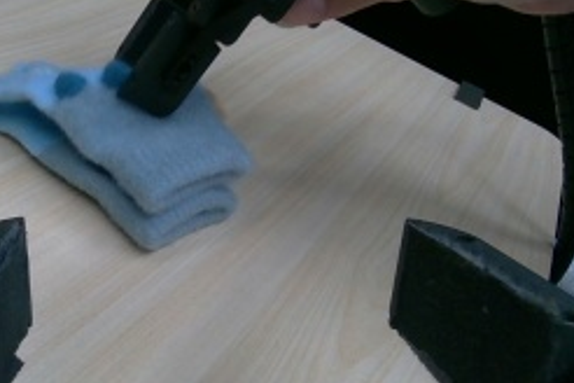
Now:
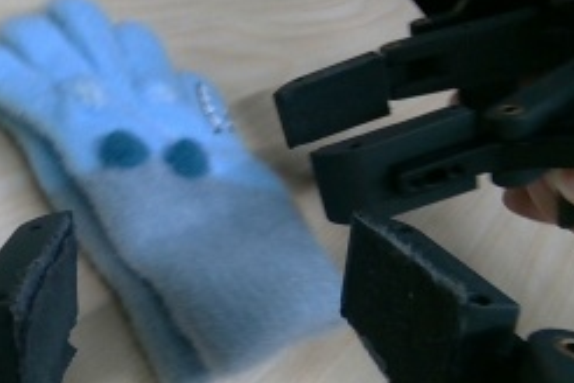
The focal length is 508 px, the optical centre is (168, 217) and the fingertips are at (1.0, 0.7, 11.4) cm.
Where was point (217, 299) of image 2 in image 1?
[141, 166]
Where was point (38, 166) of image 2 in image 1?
[25, 145]
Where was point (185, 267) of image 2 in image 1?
[119, 150]
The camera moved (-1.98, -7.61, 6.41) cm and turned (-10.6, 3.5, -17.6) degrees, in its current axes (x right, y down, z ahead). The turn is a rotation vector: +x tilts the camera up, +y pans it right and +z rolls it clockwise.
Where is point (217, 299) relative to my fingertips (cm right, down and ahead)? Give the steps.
Same point in image 1: (141, 166)
Lens distortion: small
Corrected for the turn = (141, 166) rotated by (10.6, -3.5, 17.6) degrees = (141, 58)
Shift in y = 58 - 299 = -241 px
Pixels from centre = 58 - 217 = -159 px
Depth = (focal length * move down - pixels from centre * move ahead) / shift = (508 * (-7.61) - (-159) * 6.41) / (-241) = (-3865.88 - (-1019.19)) / (-241) = -2846.69 / (-241) = 11.8 cm
Right of the camera = (x - centre x) * depth / focal length = (217 - 168) * 11.8 / 508 = 1.1 cm
Down from the camera = (y - centre y) * depth / focal length = (299 - 217) * 11.8 / 508 = 1.9 cm
Offset = (right, down, depth) - fingertips = (1.1, 1.9, 11.8) - (1.0, 0.7, 11.4) = (0.1, 1.2, 0.4) cm
Is that point where the fingertips would close? maybe
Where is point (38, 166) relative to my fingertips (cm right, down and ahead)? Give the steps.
Same point in image 1: (25, 145)
Lens distortion: small
Corrected for the turn = (25, 145) rotated by (10.6, -3.5, 17.6) degrees = (28, -4)
Shift in y = -4 - 166 = -170 px
Pixels from centre = -4 - 217 = -221 px
Depth = (focal length * move down - pixels from centre * move ahead) / shift = (508 * (-7.61) - (-221) * 6.41) / (-170) = (-3865.88 - (-1416.61)) / (-170) = -2449.27 / (-170) = 14.4 cm
Right of the camera = (x - centre x) * depth / focal length = (38 - 168) * 14.4 / 508 = -3.7 cm
Down from the camera = (y - centre y) * depth / focal length = (166 - 217) * 14.4 / 508 = -1.4 cm
Offset = (right, down, depth) - fingertips = (-3.7, -1.4, 14.4) - (1.0, 0.7, 11.4) = (-4.7, -2.1, 3.0) cm
Is that point where the fingertips would close? no
